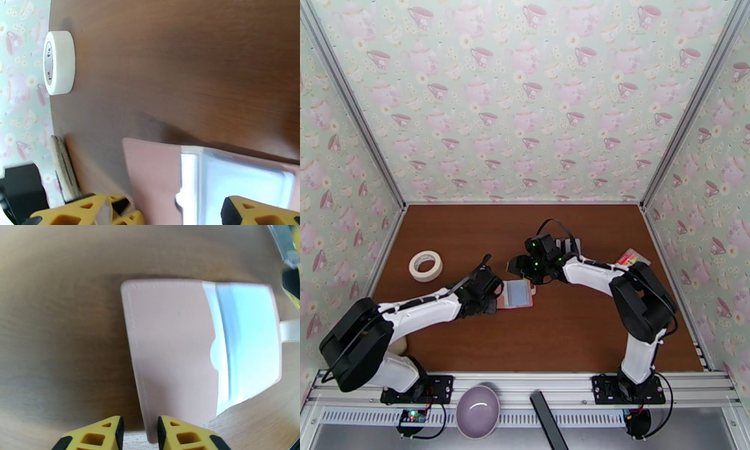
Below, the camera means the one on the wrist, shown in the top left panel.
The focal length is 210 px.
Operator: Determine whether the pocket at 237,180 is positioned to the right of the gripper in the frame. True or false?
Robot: true
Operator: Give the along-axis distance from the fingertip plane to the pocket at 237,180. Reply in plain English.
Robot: The forward offset of the pocket at 237,180 from the gripper's fingertips along the gripper's pointing direction is 31mm.
